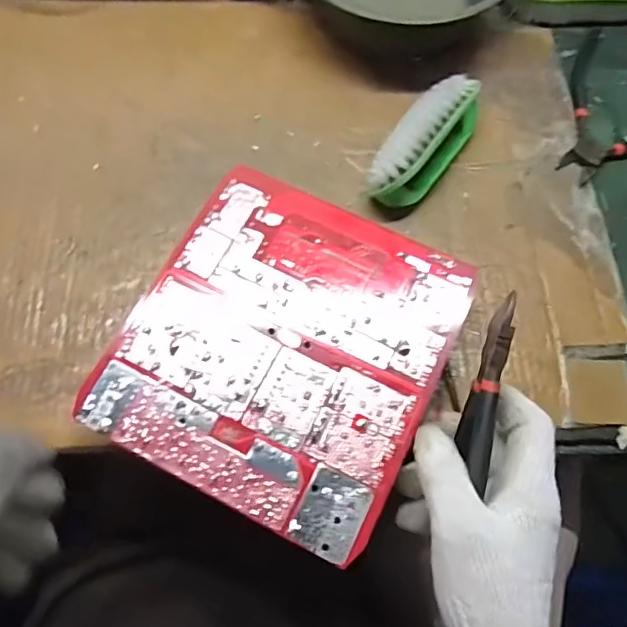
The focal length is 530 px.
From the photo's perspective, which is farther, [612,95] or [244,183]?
[612,95]

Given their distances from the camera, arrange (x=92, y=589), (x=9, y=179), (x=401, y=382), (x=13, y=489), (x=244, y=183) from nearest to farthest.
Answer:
(x=13, y=489) < (x=401, y=382) < (x=244, y=183) < (x=9, y=179) < (x=92, y=589)

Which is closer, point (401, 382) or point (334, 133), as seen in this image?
point (401, 382)

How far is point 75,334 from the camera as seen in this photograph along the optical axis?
37.2 centimetres

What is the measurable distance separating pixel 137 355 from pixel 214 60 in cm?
27.6

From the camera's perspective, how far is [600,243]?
405mm

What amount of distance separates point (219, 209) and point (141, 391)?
13.2 cm

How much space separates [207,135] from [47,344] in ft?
0.662

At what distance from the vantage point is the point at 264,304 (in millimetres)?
338

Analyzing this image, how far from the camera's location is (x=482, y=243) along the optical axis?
401 mm

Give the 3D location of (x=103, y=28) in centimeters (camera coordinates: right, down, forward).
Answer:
(-18.3, -24.7, 46.3)

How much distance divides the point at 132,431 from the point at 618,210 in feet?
1.270

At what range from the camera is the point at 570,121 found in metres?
0.441

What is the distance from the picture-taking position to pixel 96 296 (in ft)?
1.249

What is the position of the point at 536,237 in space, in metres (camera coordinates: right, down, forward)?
(0.169, -0.058, 0.404)

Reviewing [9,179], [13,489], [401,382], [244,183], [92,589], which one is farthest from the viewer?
[92,589]

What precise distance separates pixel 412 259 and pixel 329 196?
0.102 m

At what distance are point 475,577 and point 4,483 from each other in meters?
0.222

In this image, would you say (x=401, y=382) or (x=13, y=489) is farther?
(x=401, y=382)

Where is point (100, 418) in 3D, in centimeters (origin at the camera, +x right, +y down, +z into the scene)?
(-12.4, 6.1, 31.1)

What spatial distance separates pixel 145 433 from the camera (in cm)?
30.8

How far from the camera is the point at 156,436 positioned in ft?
1.009

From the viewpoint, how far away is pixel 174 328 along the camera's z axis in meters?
0.332
